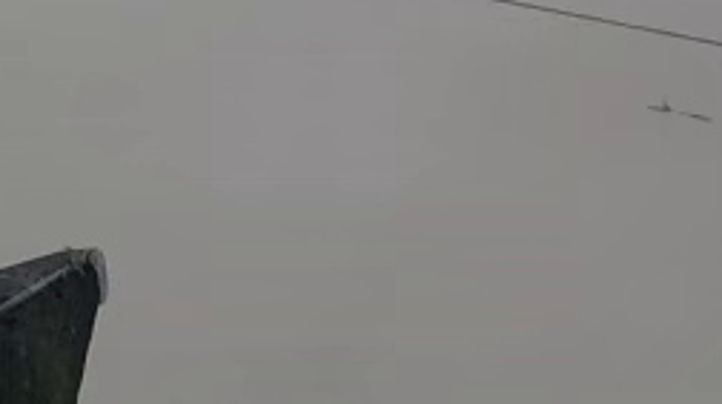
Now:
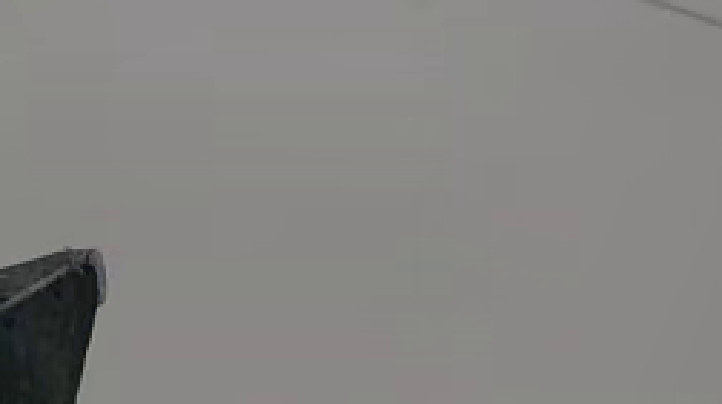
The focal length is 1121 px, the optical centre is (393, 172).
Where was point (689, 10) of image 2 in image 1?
[623, 18]
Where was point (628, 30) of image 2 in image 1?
[562, 44]
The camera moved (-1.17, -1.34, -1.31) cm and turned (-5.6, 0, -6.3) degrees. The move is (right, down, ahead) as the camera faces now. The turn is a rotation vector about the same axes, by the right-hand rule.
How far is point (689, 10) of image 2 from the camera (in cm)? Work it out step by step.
Same point in image 1: (623, 18)
Lens distortion: small
Without the rotation = (623, 18) rotated by (5.6, 0, 6.3) degrees = (649, -68)
Parallax in y = -68 - 10 = -78 px
Pixels from centre = -68 - 172 = -240 px
Depth = (focal length * move down - pixels from centre * move ahead) / parallax = (1121 * (-1.34) - (-240) * (-1.31)) / (-78) = (-1502.14 - 314.4) / (-78) = -1816.54 / (-78) = 23.3 cm
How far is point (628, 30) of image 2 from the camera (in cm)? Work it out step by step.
Same point in image 1: (562, 44)
Lens distortion: small
Without the rotation = (562, 44) rotated by (5.6, 0, 6.3) degrees = (584, -49)
Parallax in y = -49 - 30 = -79 px
Pixels from centre = -49 - 172 = -221 px
Depth = (focal length * move down - pixels from centre * move ahead) / parallax = (1121 * (-1.34) - (-221) * (-1.31)) / (-79) = (-1502.14 - 289.51) / (-79) = -1791.65 / (-79) = 22.7 cm
